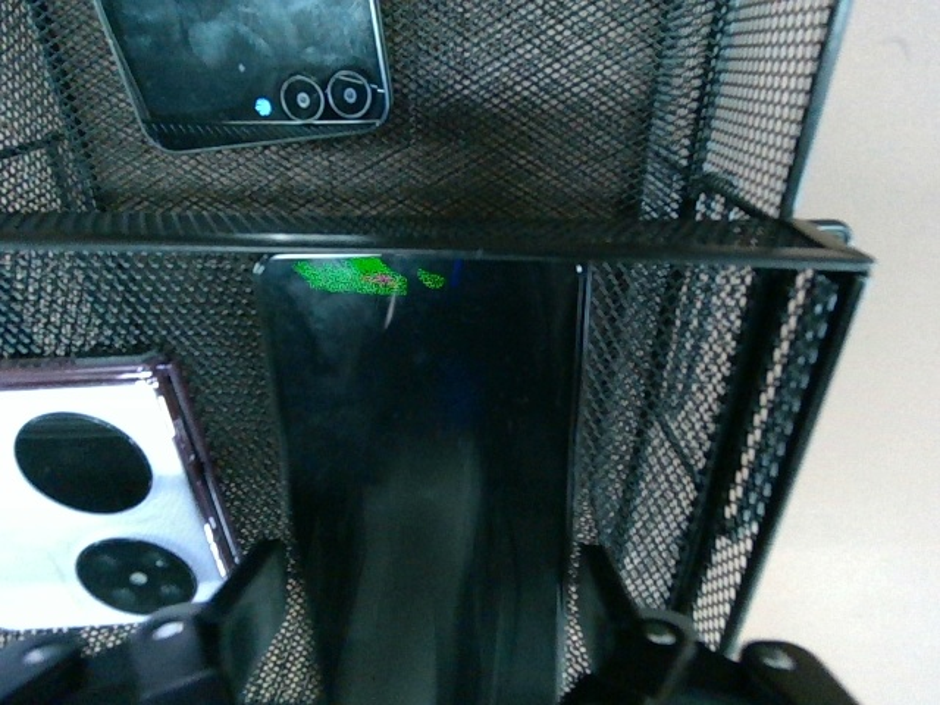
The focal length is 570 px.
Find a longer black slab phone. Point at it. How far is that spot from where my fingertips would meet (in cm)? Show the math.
Where the fingertips would meet: pixel (436, 561), depth ~ 16.4 cm
Longer black slab phone: pixel (426, 439), depth ~ 15.0 cm
Ahead = object depth - fingertip depth = 15.0 - 16.4 = -1.4 cm
Right of the fingertips ~ -0.2 cm
Down from the fingertips ~ -3.7 cm
Total distance = sqrt(ahead**2 + right**2 + down**2) = sqrt((-1.4)**2 + (-0.2)**2 + (-3.7)**2) = 4.0 cm
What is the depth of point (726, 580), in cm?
15.6
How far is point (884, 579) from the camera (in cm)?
36.6
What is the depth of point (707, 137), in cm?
17.3
